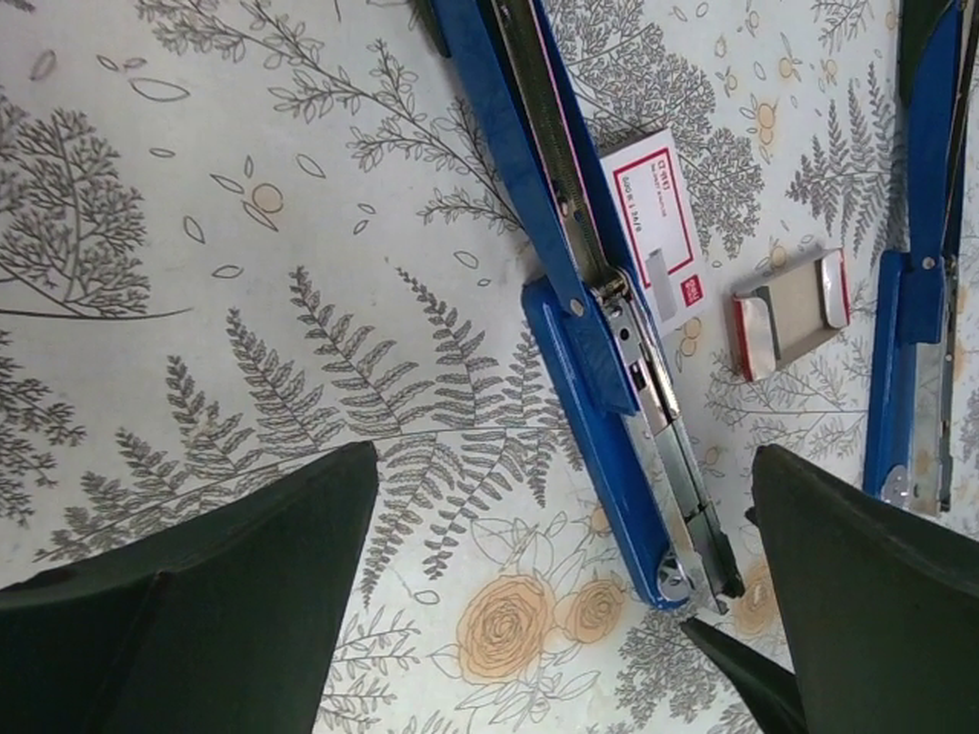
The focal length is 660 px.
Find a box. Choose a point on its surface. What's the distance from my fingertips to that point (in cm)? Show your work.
Where the fingertips would meet: pixel (565, 457), depth ~ 14.9 cm
Box: pixel (641, 167), depth ~ 22.2 cm
Ahead = object depth - fingertip depth = 22.2 - 14.9 = 7.3 cm
Right of the fingertips ~ 2.5 cm
Down from the fingertips ~ -8.9 cm
Total distance = sqrt(ahead**2 + right**2 + down**2) = sqrt(7.3**2 + 2.5**2 + (-8.9)**2) = 11.8 cm
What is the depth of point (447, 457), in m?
0.208
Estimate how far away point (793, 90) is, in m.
0.283
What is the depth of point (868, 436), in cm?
35.9
